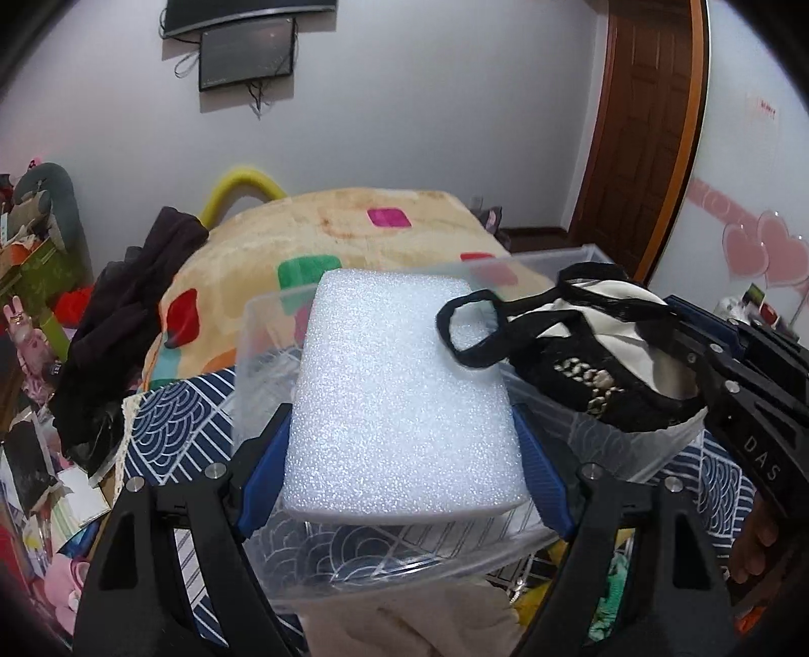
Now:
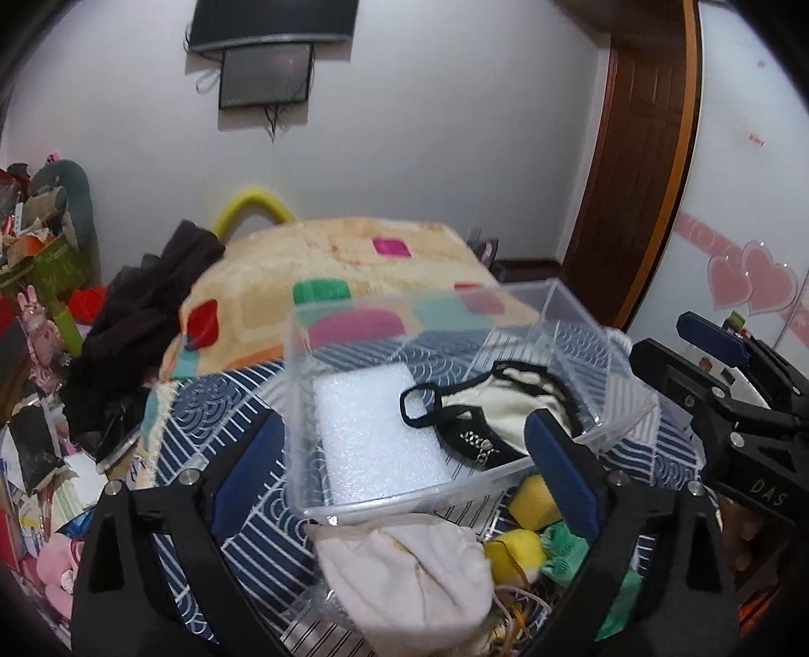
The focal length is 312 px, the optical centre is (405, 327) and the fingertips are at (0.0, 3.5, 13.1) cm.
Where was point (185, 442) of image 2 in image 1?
[147, 471]
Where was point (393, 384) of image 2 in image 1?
[388, 384]
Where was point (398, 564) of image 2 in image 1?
[405, 649]
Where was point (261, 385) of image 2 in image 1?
[229, 396]
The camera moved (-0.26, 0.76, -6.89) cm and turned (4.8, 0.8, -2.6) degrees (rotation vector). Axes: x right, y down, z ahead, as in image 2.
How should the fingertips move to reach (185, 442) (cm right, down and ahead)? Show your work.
Match in image 1: (147, 471)
Lens distortion: too large to triangulate
Estimated depth ≈ 20.4 cm
Right of the camera ≈ -18.9 cm
Down from the camera ≈ 9.9 cm
From the fingertips = (right, down, depth) − fingertips = (-18.9, 9.9, 20.4) − (0.0, 3.5, 13.1) = (-18.9, 6.4, 7.3) cm
Would closing now pinch that exact spot? no
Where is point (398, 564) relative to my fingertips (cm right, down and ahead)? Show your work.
Match in image 1: (405, 649)
Lens distortion: too large to triangulate
Estimated depth ≈ 12.8 cm
Right of the camera ≈ -0.4 cm
Down from the camera ≈ 12.4 cm
From the fingertips = (right, down, depth) − fingertips = (-0.4, 12.4, 12.8) − (0.0, 3.5, 13.1) = (-0.4, 8.9, -0.3) cm
Would closing now pinch that exact spot? no
